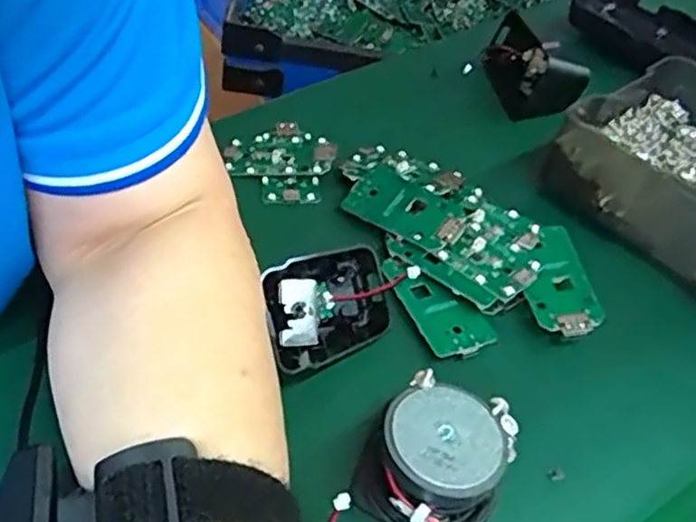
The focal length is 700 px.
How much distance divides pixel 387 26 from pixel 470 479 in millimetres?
686

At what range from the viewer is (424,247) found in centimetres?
35.7

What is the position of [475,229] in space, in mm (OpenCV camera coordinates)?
(63, -17, 368)

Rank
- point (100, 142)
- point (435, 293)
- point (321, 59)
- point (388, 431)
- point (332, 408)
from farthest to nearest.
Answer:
1. point (321, 59)
2. point (435, 293)
3. point (332, 408)
4. point (388, 431)
5. point (100, 142)

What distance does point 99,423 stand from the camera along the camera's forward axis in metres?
0.225

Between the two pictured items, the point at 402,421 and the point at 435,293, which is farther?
the point at 435,293

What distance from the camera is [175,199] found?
0.254 metres

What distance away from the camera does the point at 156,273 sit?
0.243 m

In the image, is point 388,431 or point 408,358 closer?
point 388,431

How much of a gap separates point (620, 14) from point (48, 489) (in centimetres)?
49.3

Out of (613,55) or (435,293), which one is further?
(613,55)

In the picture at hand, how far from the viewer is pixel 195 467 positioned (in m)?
0.203

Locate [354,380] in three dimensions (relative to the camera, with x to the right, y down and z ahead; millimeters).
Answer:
(2, 53, 322)

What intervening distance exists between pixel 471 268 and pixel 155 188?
0.166 meters

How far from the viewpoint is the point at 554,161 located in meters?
0.395

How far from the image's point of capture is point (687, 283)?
1.214ft

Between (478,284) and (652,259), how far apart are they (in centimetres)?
9.7

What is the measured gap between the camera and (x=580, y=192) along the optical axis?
391 mm

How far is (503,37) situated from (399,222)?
0.609 feet

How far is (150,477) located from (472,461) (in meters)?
0.118

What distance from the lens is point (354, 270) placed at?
33.0 cm

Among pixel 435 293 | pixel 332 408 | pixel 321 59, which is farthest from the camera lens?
pixel 321 59

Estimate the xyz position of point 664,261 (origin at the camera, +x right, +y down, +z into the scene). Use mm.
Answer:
(154, -1, 375)
